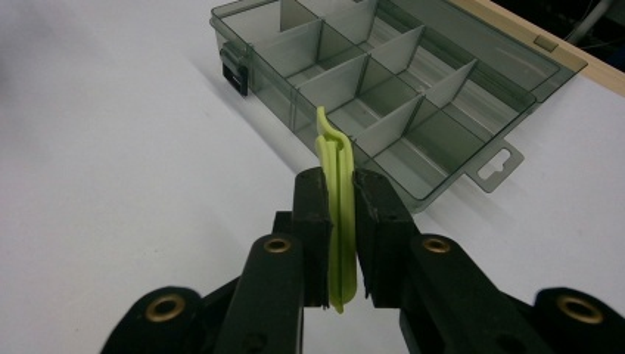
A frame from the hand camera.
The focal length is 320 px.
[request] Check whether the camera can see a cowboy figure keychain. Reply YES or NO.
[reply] NO.
[request] Give me the depth of the point at (134, 142). I need it in inches. Number only.
[reply] 8
[request] Can you tell how far the thin yellow-green plastic strip is from the camera (inches)? Number only.
[reply] 3
[request] Check whether the distance from the camera to the point at (90, 313) exceeds 8 inches. Reply YES or NO.
[reply] NO.
